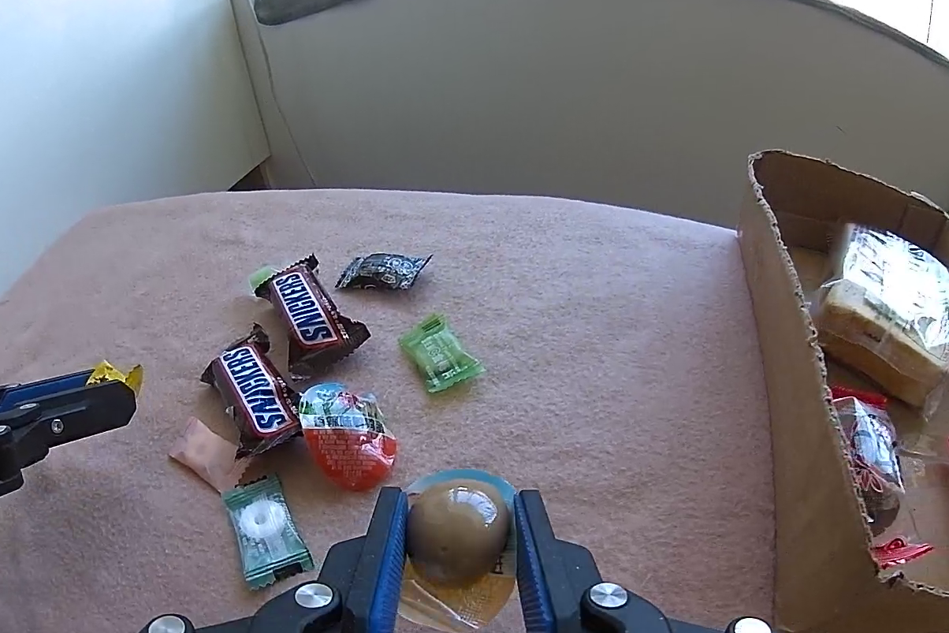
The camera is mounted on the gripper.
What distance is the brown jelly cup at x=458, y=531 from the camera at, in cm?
10.8 cm.
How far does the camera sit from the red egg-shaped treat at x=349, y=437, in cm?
17.9 cm.
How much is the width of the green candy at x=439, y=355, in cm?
2.3 cm.
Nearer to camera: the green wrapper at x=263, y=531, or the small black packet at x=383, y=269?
The green wrapper.
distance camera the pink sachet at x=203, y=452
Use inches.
7.6 in.
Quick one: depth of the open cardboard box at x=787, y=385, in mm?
150 mm.
